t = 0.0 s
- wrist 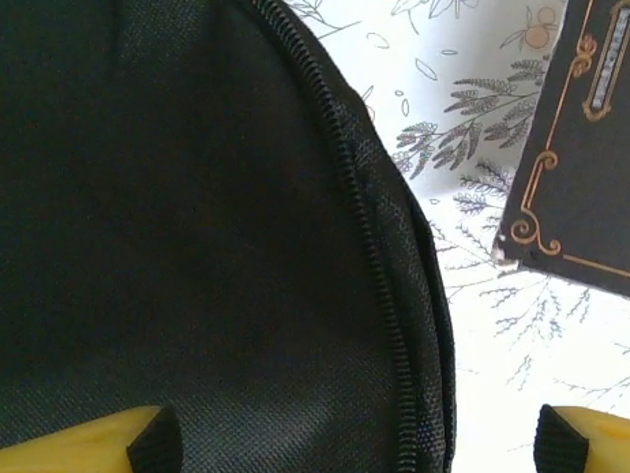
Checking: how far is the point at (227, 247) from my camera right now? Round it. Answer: 14 cm
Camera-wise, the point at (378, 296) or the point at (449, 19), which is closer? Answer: The point at (378, 296)
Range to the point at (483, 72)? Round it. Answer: 24 cm
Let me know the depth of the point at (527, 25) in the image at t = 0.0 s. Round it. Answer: 24 cm
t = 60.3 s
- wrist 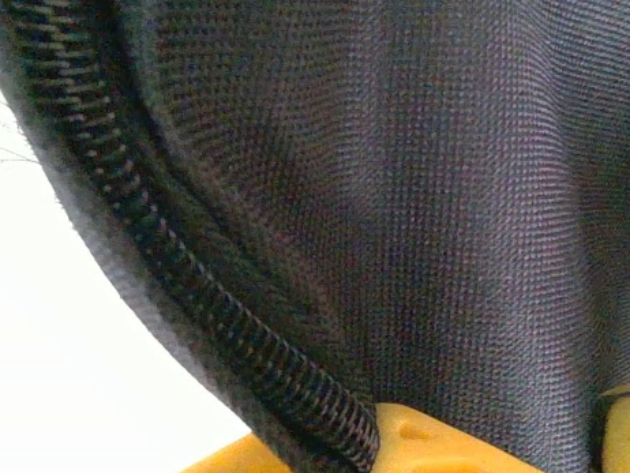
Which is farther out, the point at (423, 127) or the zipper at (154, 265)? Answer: The point at (423, 127)
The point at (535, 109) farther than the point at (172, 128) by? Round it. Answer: 3 cm
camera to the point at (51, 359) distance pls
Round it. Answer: 16 cm
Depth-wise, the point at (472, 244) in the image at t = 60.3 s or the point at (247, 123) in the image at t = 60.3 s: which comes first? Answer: The point at (247, 123) in the image at t = 60.3 s
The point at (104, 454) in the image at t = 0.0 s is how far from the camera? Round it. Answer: 7 cm
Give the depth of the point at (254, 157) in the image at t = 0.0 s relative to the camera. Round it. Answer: 13 cm
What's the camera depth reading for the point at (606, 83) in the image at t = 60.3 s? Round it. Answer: 12 cm
